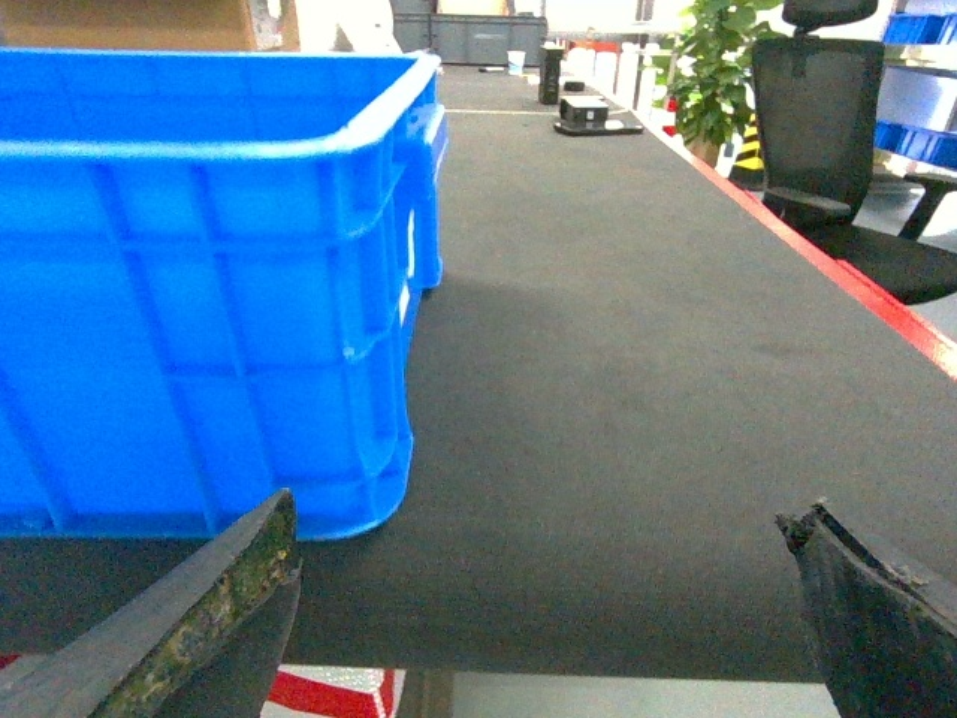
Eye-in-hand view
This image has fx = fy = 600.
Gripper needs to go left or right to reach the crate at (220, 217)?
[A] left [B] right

A

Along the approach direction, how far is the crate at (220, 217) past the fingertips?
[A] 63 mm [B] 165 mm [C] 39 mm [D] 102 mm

D

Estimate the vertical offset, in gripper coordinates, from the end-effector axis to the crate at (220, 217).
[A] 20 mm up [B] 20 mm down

A

